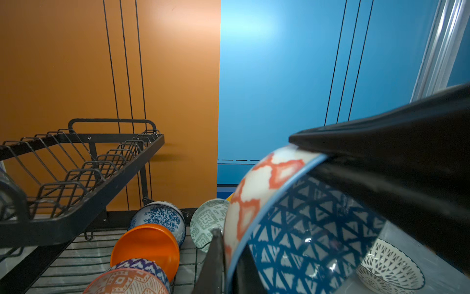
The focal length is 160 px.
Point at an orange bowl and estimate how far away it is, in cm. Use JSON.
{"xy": [149, 242], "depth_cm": 29.9}
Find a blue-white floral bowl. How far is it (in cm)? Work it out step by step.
Location: (160, 214)
Endpoints: (135, 213), (185, 230)
Span in pixels = √((185 − 135)² + (230 − 213)²) = 53 px
Real span ≈ 10.7 cm
Distance from the camera = focal length × real span ÷ span in pixels = 160 × 10.7 ÷ 53 = 32.3 cm
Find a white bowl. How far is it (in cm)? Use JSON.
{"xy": [389, 273], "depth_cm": 33.2}
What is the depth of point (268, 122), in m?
0.486
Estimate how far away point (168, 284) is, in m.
0.232
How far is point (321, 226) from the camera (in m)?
0.133
